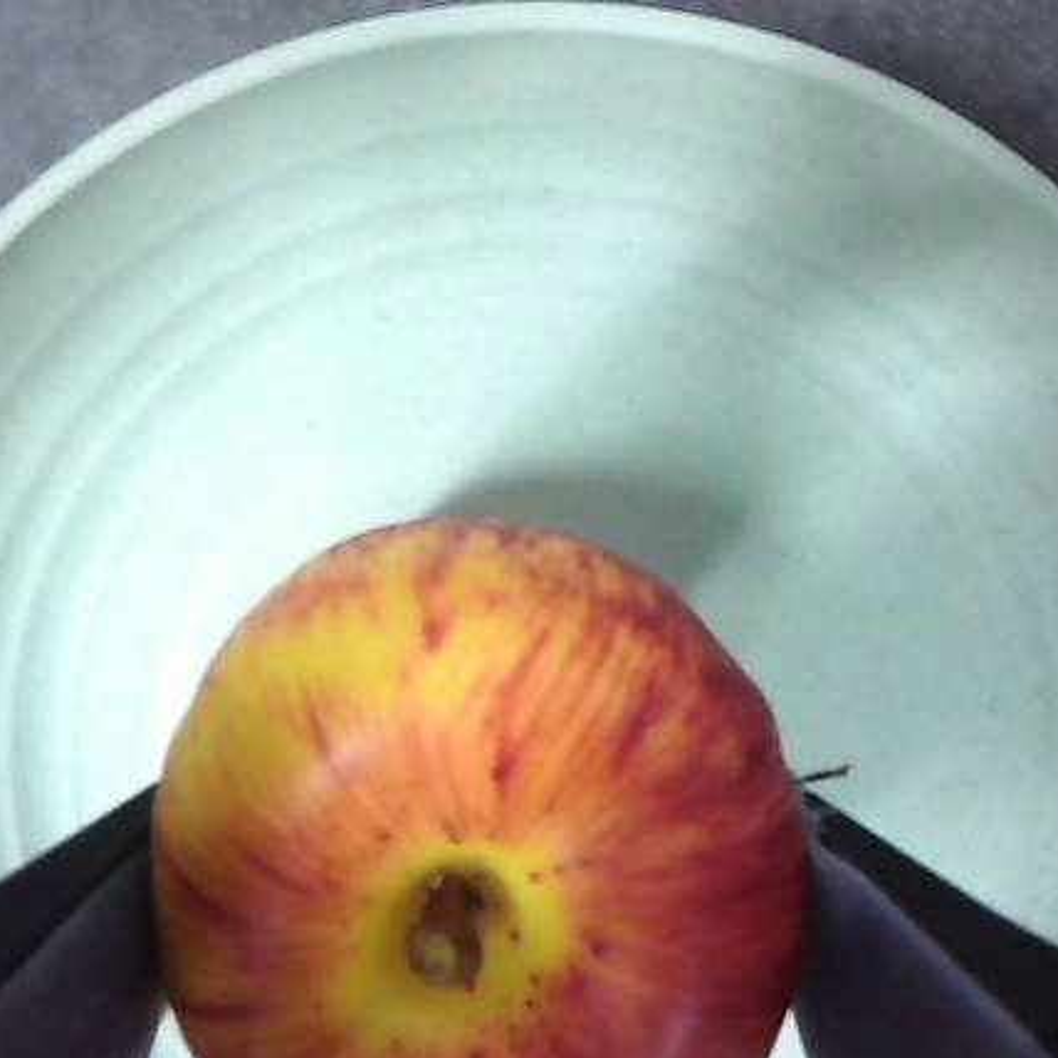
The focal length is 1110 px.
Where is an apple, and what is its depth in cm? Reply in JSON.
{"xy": [478, 834], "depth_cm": 9.7}
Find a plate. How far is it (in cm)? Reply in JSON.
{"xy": [666, 285], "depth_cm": 15.1}
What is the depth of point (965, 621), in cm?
15.7
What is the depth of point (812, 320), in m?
0.152
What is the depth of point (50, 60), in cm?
15.6
